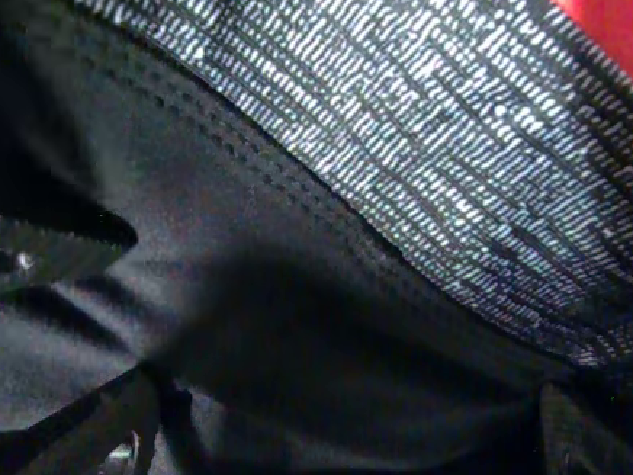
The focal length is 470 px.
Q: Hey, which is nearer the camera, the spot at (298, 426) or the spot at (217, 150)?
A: the spot at (217, 150)
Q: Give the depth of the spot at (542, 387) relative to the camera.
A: 8.8 centimetres
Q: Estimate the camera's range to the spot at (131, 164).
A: 8.2 centimetres
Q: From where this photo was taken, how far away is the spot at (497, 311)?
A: 8.3 centimetres
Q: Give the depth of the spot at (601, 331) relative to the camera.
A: 7.9 centimetres
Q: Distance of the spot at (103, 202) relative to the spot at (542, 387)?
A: 8.8 centimetres
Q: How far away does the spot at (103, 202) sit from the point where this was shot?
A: 8.6 centimetres
